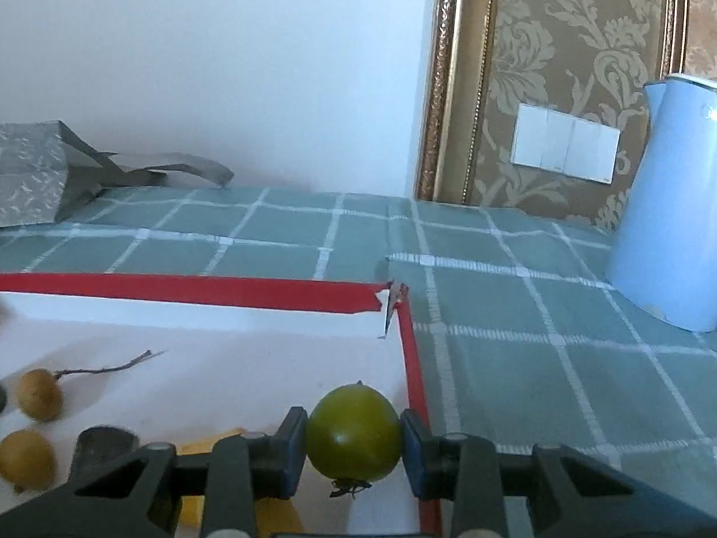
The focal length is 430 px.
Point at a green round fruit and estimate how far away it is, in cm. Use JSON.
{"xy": [352, 429], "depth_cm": 12.1}
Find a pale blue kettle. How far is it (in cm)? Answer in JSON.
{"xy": [682, 260], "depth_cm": 30.6}
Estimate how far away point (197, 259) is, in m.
0.35
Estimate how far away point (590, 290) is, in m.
0.36
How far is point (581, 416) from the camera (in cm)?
22.4
